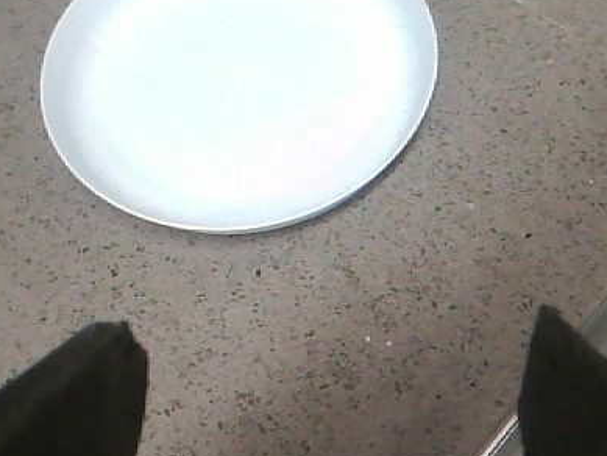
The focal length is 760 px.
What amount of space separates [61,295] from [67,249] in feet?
0.072

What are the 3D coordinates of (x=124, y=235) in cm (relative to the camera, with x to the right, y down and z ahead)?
(-7.9, 0.3, 34.0)

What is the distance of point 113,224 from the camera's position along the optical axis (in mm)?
343

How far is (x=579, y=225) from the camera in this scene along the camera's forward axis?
32.0cm

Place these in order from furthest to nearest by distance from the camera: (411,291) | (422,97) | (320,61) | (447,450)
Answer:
1. (320,61)
2. (422,97)
3. (411,291)
4. (447,450)

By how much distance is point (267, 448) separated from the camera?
11.49 inches

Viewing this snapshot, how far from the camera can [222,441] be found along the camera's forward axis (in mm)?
295

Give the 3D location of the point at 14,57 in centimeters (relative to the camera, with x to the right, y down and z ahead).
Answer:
(-14.6, -8.7, 39.4)

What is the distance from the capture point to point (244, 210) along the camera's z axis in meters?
0.335

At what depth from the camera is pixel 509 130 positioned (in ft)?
1.132

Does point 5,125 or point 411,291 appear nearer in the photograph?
point 411,291

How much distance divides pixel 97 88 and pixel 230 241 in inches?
4.19

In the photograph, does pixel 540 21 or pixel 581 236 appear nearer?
pixel 581 236

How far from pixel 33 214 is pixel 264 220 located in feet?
0.349

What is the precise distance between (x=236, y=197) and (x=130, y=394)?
23.0 centimetres

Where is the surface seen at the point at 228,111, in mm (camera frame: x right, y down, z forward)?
(-35, -55, 362)

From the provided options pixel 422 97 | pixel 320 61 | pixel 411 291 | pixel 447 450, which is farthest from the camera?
pixel 320 61

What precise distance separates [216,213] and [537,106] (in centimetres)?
15.5

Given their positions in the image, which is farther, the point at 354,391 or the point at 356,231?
the point at 356,231

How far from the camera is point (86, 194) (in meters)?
0.352

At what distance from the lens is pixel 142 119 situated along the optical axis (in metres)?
0.363

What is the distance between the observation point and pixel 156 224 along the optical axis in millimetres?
340

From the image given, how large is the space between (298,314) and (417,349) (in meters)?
0.050
